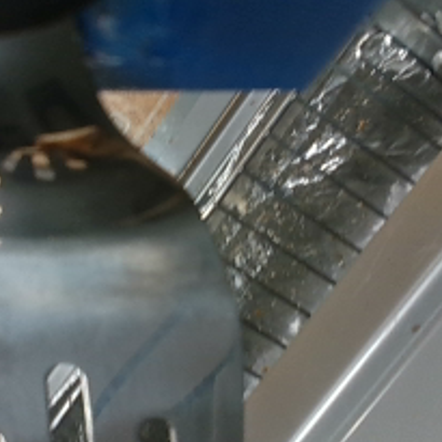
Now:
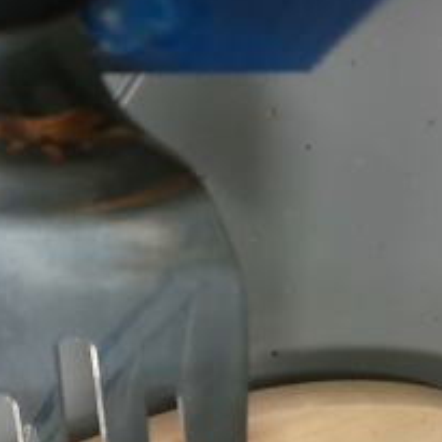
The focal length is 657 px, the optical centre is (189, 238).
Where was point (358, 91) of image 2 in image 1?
out of view
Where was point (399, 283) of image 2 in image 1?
out of view
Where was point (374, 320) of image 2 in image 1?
out of view
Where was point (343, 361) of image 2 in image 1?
out of view
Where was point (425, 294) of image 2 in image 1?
out of view
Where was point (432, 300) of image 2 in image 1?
out of view
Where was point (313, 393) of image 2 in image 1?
out of view
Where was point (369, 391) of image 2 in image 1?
out of view
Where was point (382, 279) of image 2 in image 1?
out of view
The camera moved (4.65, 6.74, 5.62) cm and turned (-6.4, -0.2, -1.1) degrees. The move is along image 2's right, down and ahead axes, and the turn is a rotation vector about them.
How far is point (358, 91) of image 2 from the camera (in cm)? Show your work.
In image 1: out of view, so can't triangulate
Depth ≈ 12.9 cm
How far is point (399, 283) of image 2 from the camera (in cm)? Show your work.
In image 1: out of view, so can't triangulate
Depth ≈ 14.7 cm
